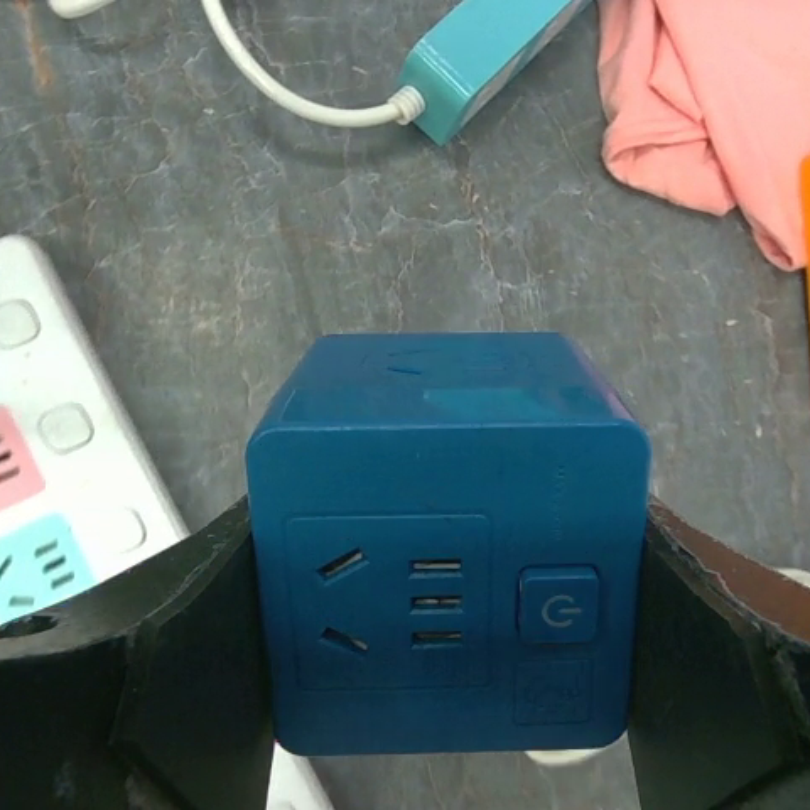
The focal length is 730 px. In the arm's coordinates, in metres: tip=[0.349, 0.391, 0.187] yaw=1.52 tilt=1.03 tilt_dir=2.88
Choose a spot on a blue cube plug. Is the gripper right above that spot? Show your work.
Blue cube plug: pixel (451, 456)
Spot straight below the gripper: (452, 489)
Error right in the image ≈ -0.015 m
Error up in the image ≈ 0.004 m
Image right, in the arm's axes = (cos(yaw), sin(yaw)) = (cos(1.52), sin(1.52)) = (0.051, 0.999)
Image up, in the arm's axes = (-sin(yaw), cos(yaw)) = (-0.999, 0.051)
Move = error right * image right + error up * image up = -0.015 * (0.051, 0.999) + 0.004 * (-0.999, 0.051) = (-0.005, -0.015) m
New position = tip + move = (0.349, 0.391) + (-0.005, -0.015) = (0.344, 0.376) m
Distance to move = sqrt((-0.005)^2 + (-0.015)^2) = 0.016 m
Lined up (within 0.02 m)? 0.016 < 0.02, so yes
